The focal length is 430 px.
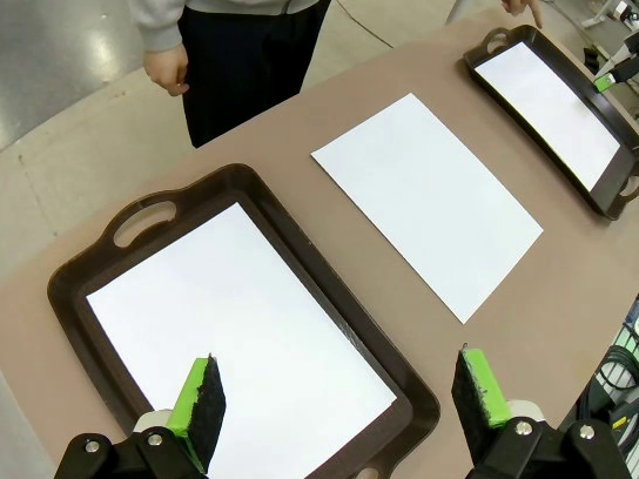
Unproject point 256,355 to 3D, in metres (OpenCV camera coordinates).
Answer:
(-0.068, 0.125, 0.445)

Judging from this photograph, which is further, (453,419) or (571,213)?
(571,213)

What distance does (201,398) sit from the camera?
0.115 m

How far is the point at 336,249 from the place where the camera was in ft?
1.679

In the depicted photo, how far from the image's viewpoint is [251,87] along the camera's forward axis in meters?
0.763

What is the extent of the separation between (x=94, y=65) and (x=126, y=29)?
0.877 ft

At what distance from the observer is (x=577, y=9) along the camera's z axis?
265.3 centimetres

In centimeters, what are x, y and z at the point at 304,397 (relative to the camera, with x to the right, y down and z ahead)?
(-1.6, 17.0, 43.6)

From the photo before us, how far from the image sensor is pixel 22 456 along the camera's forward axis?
99.8 centimetres

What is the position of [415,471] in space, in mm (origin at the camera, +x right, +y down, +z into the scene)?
(108, 265, 426)

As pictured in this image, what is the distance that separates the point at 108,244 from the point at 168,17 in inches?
13.38

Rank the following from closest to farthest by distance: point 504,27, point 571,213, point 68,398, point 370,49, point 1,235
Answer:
point 68,398, point 571,213, point 504,27, point 1,235, point 370,49

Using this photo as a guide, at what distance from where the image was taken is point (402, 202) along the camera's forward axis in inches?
21.75

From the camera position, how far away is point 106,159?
1.448 m

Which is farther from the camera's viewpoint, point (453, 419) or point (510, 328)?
point (510, 328)

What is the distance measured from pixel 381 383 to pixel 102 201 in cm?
128.9

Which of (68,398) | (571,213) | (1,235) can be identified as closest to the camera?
(68,398)

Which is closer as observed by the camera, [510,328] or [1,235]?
[510,328]

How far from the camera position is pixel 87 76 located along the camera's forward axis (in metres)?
1.584

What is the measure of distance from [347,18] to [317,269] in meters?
1.933

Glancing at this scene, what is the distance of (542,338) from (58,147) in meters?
1.691

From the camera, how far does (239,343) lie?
0.446 metres

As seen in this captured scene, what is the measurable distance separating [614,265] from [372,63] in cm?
52.7
